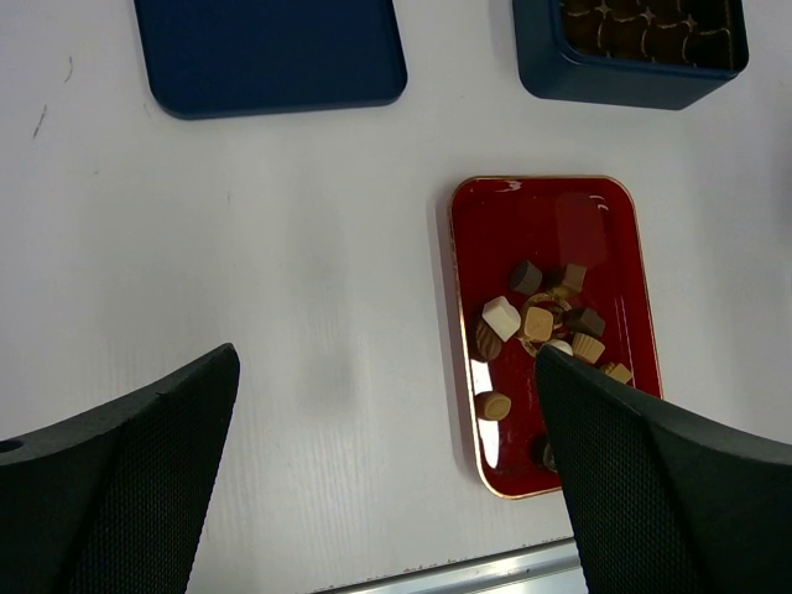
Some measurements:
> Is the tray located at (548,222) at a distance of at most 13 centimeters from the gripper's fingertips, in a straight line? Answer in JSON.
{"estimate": false}
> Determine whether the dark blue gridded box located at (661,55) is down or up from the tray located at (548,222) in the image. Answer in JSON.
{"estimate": "up"}
